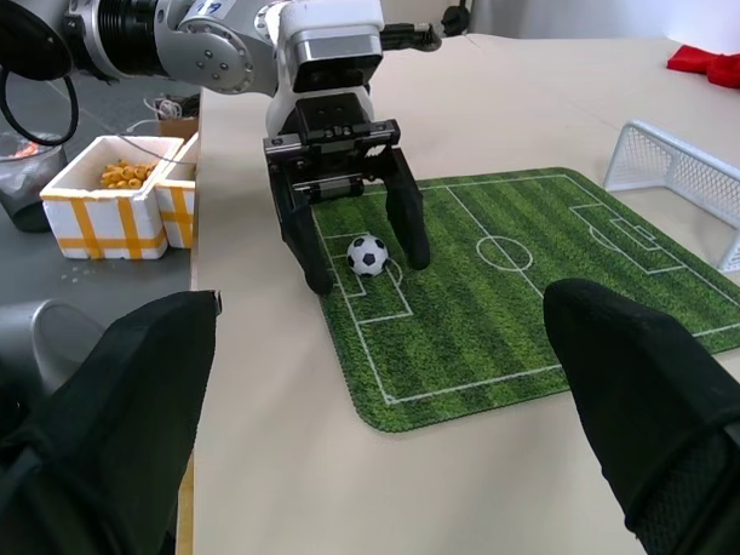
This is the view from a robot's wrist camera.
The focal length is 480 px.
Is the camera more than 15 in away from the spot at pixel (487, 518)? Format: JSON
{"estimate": false}
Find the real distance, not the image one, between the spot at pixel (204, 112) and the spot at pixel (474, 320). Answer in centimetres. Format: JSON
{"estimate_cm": 36.4}
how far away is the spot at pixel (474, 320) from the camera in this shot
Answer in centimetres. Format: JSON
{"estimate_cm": 24.9}
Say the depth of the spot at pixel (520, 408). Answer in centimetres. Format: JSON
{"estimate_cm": 20.7}
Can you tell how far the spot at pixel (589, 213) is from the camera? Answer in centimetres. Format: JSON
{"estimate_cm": 34.4}
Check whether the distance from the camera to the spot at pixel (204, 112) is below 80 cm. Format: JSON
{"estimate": true}
